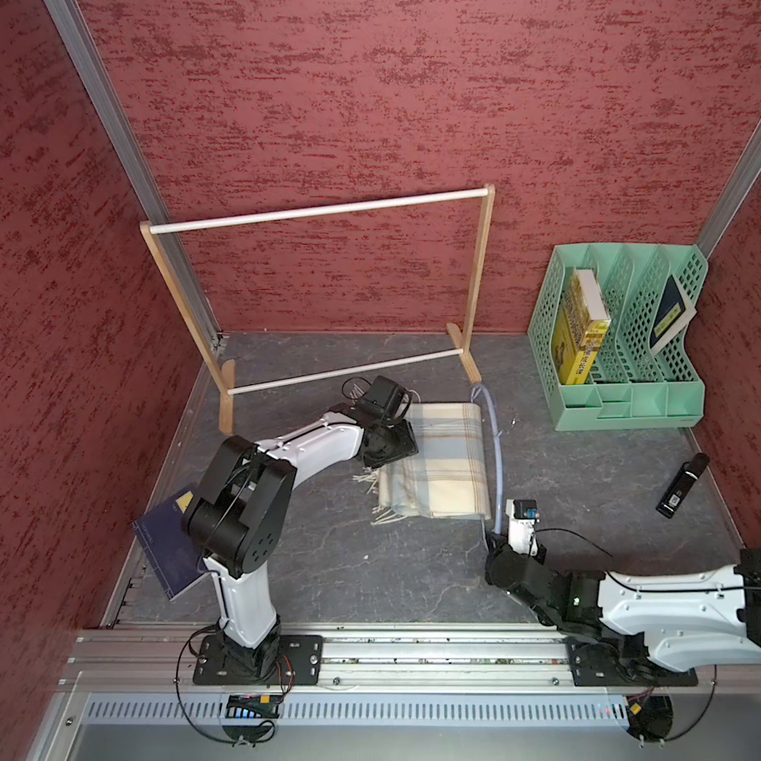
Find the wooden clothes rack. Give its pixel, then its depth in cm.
(229, 392), 108.2 cm
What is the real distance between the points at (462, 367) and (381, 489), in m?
0.398
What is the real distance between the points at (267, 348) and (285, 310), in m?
0.111
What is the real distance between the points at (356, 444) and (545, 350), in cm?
62.4
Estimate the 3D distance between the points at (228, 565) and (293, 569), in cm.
38.4
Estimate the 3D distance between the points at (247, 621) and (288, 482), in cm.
23.9
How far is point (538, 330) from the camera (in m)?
1.163
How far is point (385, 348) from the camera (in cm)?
120.8
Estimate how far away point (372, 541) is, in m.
0.885
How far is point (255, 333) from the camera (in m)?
1.238
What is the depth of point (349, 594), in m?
0.823
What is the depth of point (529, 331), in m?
1.225
